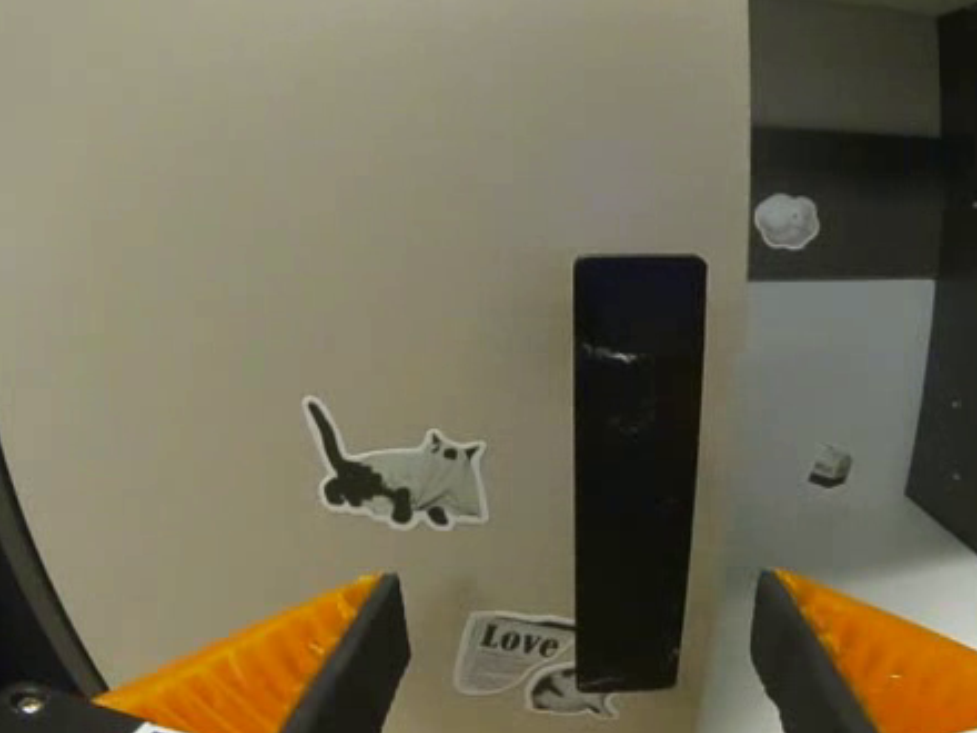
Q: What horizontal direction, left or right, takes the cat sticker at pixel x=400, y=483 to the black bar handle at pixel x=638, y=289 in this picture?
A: right
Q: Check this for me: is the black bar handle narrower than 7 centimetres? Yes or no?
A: yes
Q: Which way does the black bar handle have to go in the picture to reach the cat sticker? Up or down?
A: down
